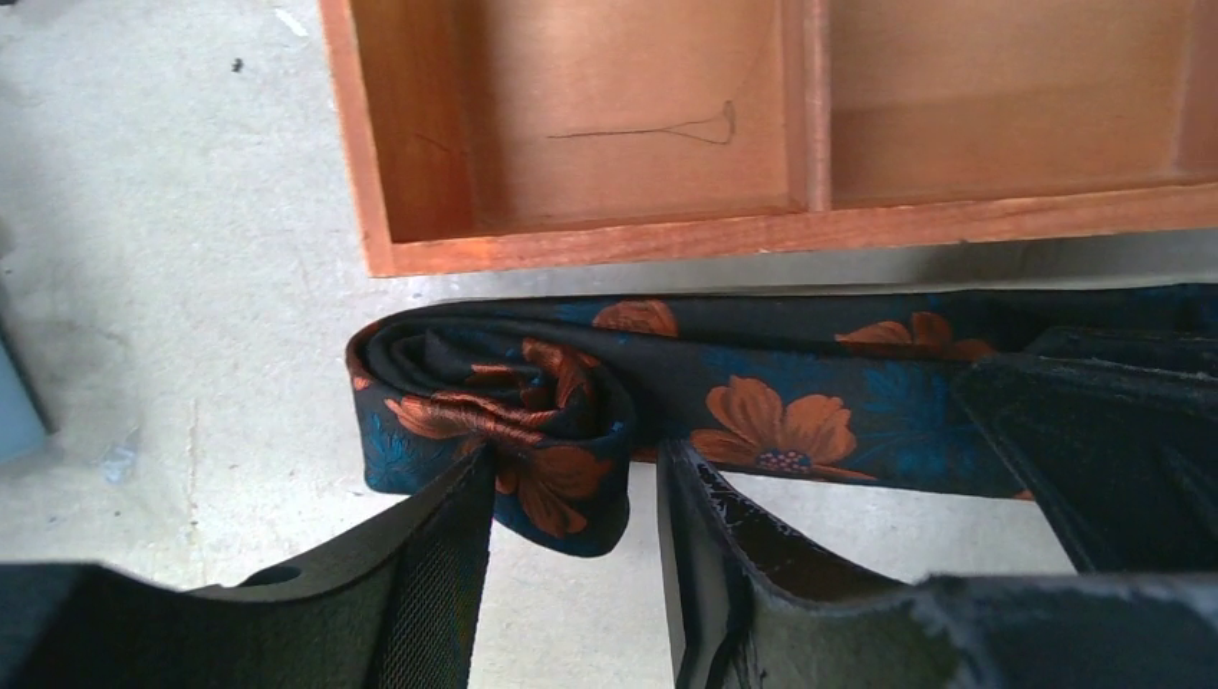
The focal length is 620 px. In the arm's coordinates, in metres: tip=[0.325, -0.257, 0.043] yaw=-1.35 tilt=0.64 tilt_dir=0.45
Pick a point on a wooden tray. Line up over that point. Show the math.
Wooden tray: at (580, 132)
Where the gripper would land: (586, 454)
Error right in the image ≈ -0.004 m
Error up in the image ≈ 0.077 m
Image right, in the arm's axes = (cos(yaw), sin(yaw)) = (cos(-1.35), sin(-1.35)) = (0.219, -0.976)
Image up, in the arm's axes = (-sin(yaw), cos(yaw)) = (0.976, 0.219)
Move = error right * image right + error up * image up = -0.004 * (0.219, -0.976) + 0.077 * (0.976, 0.219) = (0.074, 0.021) m
Goal = tip + move = (0.325, -0.257) + (0.074, 0.021) = (0.399, -0.236) m
Distance to move = sqrt(0.074^2 + 0.021^2) = 0.077 m
Lined up before the move (within 0.02 m)? 0.077 >= 0.02, so no
